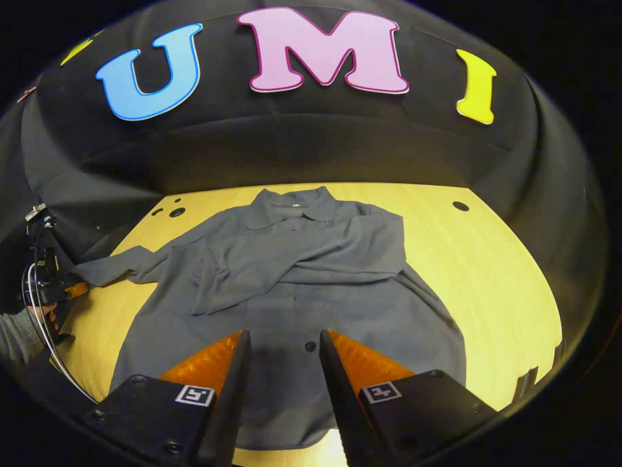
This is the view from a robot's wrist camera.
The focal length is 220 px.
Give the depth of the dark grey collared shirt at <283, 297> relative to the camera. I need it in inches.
about 12 inches
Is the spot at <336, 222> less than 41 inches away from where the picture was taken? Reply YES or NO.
YES
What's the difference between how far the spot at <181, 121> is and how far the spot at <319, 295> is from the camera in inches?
about 3 inches
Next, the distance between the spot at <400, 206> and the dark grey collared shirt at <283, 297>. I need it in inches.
about 16 inches
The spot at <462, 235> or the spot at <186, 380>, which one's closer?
the spot at <186, 380>
